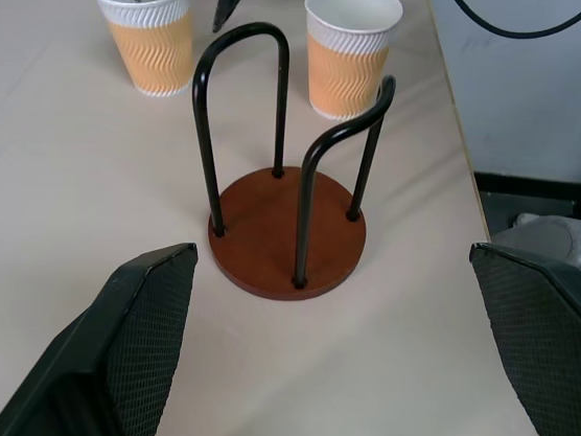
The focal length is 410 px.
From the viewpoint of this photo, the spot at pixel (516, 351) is eight centimetres away.
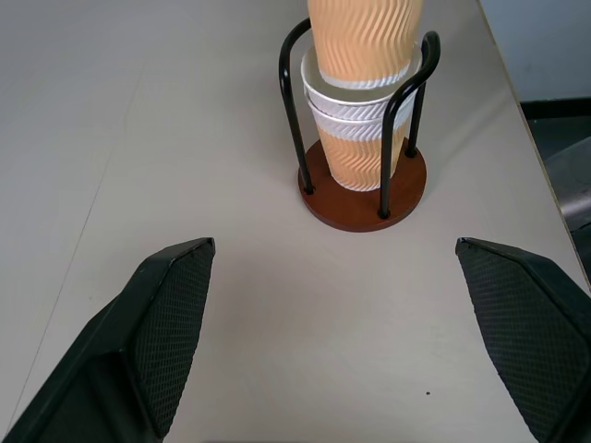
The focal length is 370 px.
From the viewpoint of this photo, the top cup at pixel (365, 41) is eighteen centimetres away.
